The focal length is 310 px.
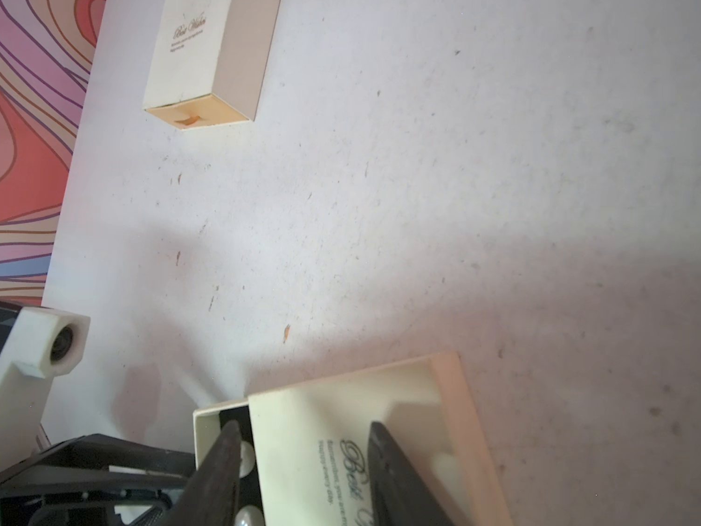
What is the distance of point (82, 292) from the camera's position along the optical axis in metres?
0.313

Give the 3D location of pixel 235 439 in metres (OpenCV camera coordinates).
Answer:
(-0.031, 0.045, 0.081)

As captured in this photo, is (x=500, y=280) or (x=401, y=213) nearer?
(x=500, y=280)

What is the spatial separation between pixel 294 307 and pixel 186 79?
0.520 feet

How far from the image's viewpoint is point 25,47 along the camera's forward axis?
0.374m

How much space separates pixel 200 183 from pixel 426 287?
18.5cm

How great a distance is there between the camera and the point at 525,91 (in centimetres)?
12.9

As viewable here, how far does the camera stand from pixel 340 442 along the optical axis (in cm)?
10.9

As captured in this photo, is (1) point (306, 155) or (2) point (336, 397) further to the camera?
(1) point (306, 155)

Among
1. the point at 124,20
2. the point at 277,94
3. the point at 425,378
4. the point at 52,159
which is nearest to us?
the point at 425,378

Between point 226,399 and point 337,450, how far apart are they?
0.340 feet

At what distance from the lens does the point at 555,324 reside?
0.380ft

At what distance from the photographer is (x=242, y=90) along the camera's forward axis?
0.195 m

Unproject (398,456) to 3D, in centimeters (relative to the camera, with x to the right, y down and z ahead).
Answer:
(1.1, 4.5, 8.1)

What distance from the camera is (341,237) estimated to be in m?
0.158

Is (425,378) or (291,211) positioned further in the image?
(291,211)

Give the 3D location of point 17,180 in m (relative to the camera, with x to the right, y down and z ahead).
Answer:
(-0.485, -0.112, 0.384)

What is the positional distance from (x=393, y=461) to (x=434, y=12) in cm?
17.1

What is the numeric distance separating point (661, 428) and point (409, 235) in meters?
0.091

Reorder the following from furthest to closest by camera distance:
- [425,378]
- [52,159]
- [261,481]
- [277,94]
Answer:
[52,159] → [277,94] → [261,481] → [425,378]

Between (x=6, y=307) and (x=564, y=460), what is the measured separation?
9.78 inches

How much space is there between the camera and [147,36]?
1.025 feet

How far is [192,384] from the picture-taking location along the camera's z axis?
20.0cm
